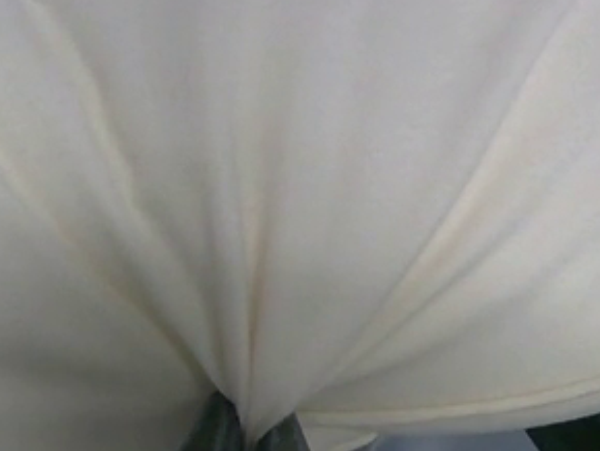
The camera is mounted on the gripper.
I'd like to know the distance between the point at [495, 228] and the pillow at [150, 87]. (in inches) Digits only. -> 3.0
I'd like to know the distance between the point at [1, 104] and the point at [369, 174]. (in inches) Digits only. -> 3.3
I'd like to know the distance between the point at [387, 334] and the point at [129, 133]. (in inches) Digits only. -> 2.7
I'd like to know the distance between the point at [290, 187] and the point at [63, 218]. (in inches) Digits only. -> 2.2
